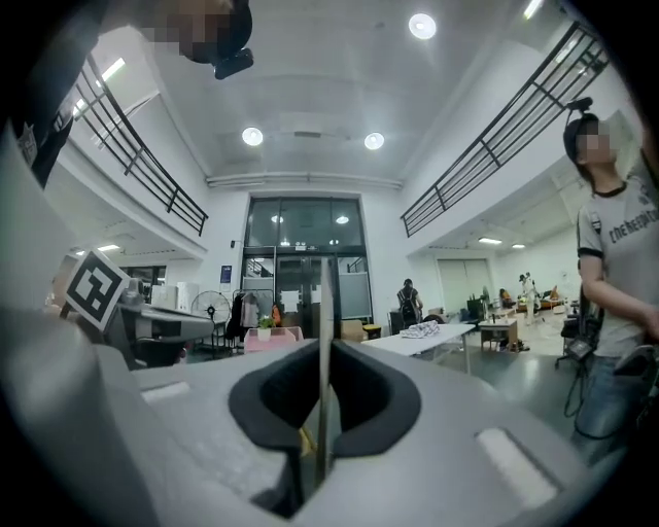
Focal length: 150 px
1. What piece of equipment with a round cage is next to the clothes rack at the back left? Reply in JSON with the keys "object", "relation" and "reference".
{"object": "fan", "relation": "next to", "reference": "clothes rack"}
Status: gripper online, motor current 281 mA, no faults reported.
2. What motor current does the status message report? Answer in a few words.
281 mA
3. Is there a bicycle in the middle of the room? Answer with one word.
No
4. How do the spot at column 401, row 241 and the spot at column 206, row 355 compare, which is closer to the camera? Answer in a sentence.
The spot at column 206, row 355 is closer to the camera.
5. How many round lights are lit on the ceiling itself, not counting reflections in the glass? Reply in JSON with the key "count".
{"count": 3}
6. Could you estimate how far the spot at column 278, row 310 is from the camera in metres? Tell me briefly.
It's about 3.45m away.
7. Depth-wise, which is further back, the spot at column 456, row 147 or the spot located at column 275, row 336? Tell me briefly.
The spot at column 456, row 147 is deeper.
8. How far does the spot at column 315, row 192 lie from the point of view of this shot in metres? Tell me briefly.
Approximately 4.60m.
